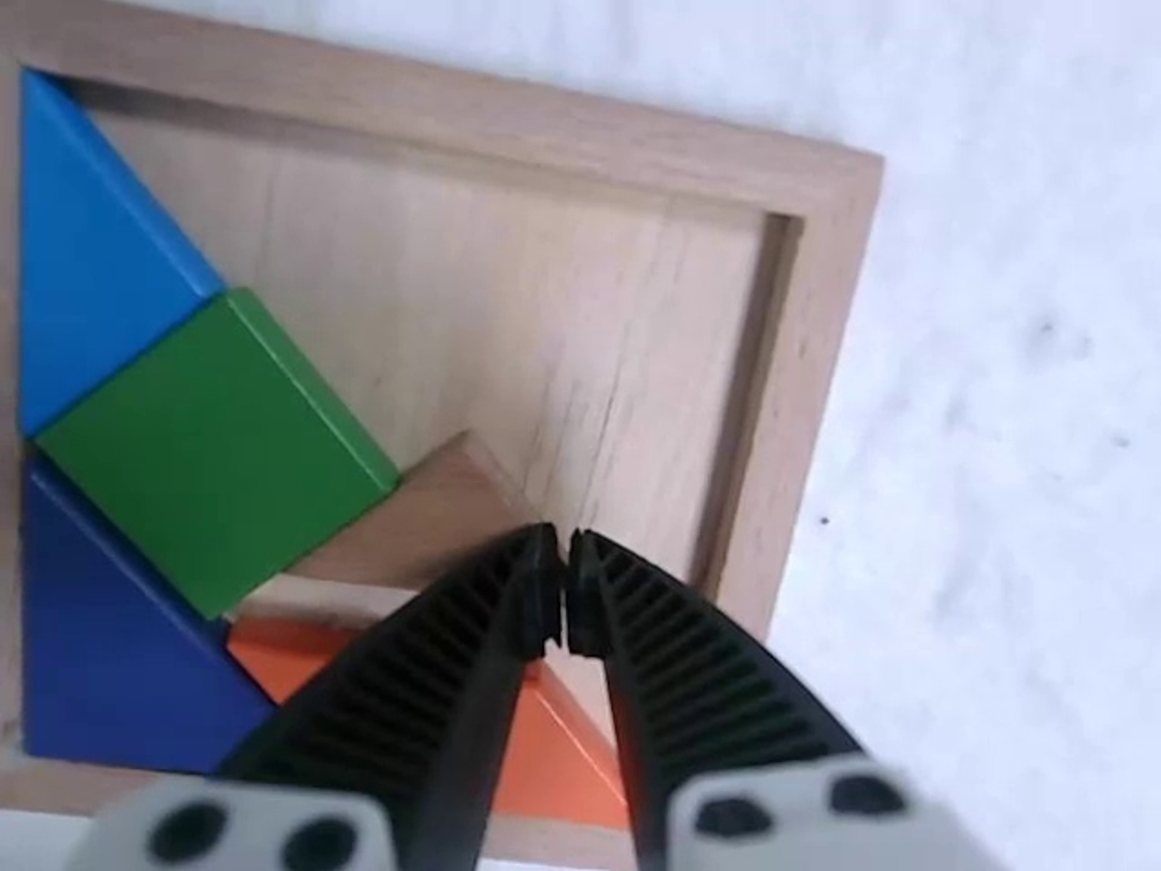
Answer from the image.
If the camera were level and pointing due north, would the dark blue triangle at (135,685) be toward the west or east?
west
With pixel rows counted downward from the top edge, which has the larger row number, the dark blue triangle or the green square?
the dark blue triangle
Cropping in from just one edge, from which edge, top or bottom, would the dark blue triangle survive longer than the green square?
top
